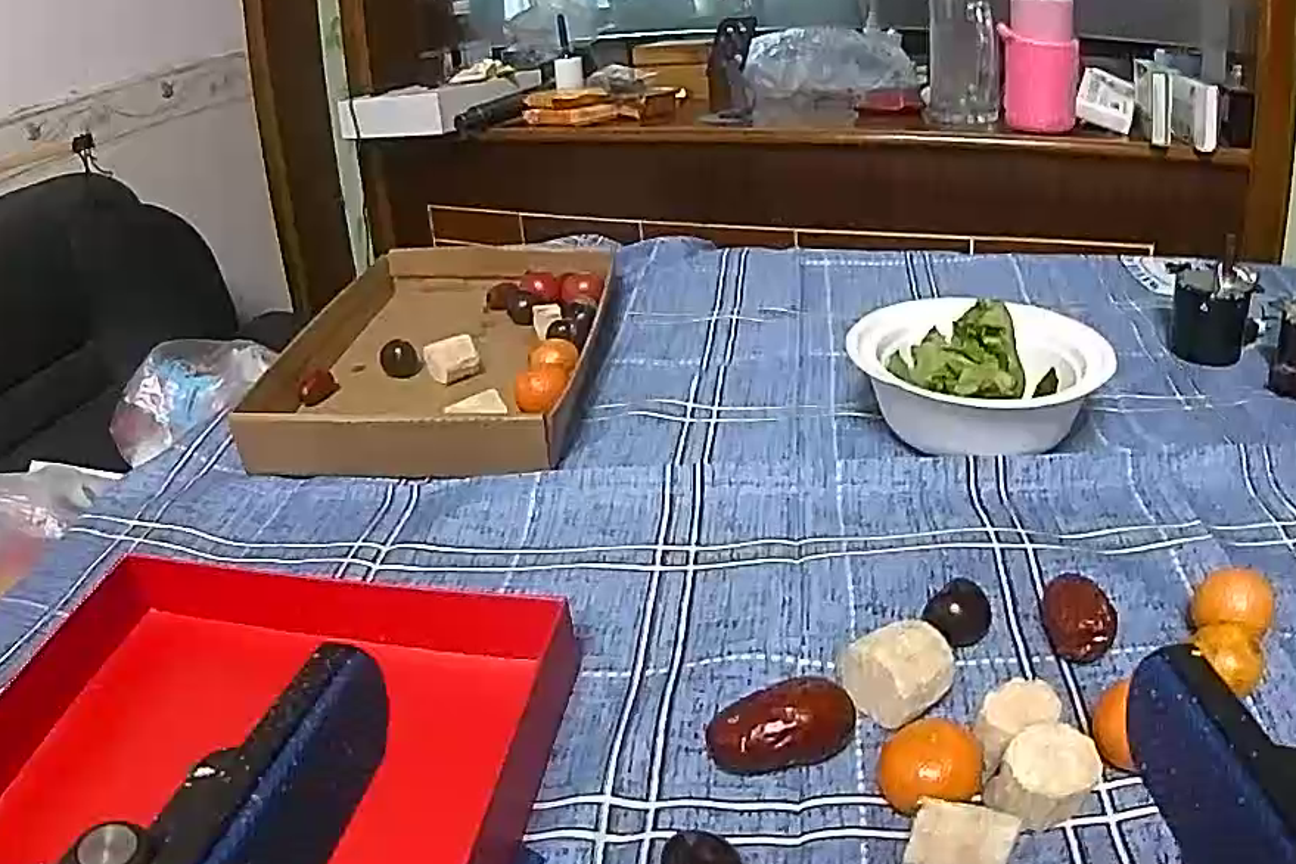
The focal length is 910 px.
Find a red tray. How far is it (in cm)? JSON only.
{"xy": [161, 671], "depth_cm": 33.0}
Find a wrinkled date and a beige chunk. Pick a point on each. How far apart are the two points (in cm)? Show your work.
Wrinkled date: pixel (792, 724), depth ≈ 29.2 cm
Beige chunk: pixel (956, 851), depth ≈ 23.9 cm
Gap across the image ≈ 5.2 cm
Depth gap = 29.2 - 23.9 = 5.3 cm
Total distance = √(gap across the image² + depth gap²) = √(5.2² + 5.3²) = 7.4 cm
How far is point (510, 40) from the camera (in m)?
1.29
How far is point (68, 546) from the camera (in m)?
0.40
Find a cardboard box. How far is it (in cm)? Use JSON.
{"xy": [382, 425], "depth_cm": 47.0}
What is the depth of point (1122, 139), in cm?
89.6
